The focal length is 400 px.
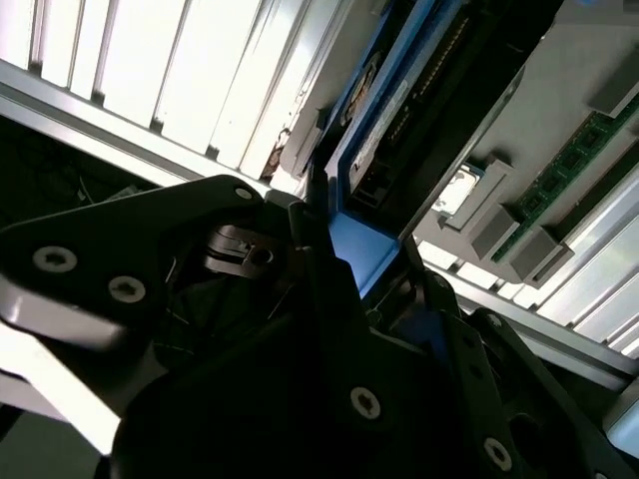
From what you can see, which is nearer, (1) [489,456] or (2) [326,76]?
(1) [489,456]

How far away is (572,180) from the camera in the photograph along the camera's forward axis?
0.230 meters

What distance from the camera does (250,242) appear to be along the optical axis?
105 mm

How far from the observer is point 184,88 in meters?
0.248

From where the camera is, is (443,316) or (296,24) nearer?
(443,316)

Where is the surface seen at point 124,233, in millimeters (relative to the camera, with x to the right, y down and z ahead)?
(-39, -1, 78)

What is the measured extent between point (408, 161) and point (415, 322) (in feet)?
0.162

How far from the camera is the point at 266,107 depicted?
252 millimetres

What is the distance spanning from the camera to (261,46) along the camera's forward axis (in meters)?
0.234

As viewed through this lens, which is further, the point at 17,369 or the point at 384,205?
the point at 384,205

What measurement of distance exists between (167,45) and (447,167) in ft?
0.650

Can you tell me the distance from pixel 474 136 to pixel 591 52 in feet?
0.547

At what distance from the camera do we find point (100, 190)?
3.911ft

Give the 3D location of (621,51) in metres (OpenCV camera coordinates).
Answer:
(0.170, -0.104, 0.219)

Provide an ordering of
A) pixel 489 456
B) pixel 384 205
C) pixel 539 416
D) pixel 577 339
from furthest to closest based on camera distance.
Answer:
pixel 577 339 → pixel 384 205 → pixel 539 416 → pixel 489 456

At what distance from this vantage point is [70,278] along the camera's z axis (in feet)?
0.211

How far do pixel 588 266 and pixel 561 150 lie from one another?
0.356ft

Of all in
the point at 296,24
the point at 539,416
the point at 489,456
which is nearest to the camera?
the point at 489,456

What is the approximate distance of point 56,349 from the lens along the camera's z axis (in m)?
0.064

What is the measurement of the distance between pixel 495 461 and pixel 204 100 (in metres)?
0.247

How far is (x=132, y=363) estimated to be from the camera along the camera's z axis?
6.7 centimetres

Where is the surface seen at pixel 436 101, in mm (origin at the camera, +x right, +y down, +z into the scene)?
(35, -40, 116)

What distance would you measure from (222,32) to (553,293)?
1.011 ft
